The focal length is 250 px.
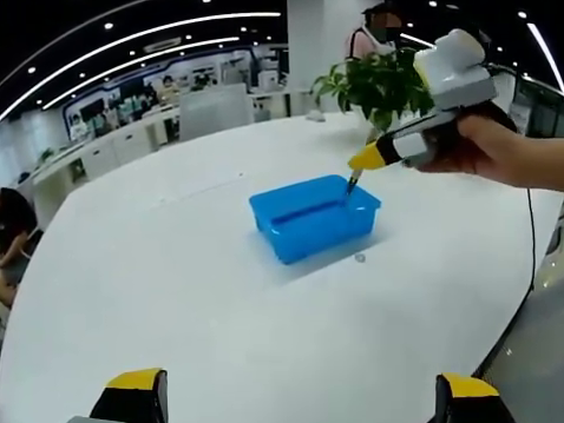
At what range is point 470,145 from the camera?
7.62 inches

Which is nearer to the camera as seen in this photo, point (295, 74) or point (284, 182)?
point (284, 182)

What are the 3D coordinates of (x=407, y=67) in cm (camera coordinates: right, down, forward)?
(34.1, -43.5, 56.8)

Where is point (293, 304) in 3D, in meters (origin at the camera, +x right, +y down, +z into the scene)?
(0.012, 0.109, 0.277)

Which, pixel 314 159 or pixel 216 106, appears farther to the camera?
pixel 216 106

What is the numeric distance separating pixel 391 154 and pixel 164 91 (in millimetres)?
5336

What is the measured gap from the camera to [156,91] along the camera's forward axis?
4208 millimetres

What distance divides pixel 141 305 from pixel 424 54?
44.5 centimetres

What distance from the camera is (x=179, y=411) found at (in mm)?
171

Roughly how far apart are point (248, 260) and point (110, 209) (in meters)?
0.486

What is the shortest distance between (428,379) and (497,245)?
0.306 metres

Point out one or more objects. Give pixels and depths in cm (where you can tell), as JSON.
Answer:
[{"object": "potted plant", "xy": [379, 81], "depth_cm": 57.8}, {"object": "cable", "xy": [533, 245]}, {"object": "container", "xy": [314, 218]}]

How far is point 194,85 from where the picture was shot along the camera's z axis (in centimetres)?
458.6

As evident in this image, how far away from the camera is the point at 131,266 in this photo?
1.190ft

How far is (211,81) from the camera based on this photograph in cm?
468.9

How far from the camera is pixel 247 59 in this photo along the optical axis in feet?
15.659

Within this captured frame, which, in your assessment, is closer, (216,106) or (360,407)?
(360,407)

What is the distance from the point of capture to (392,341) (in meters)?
0.218
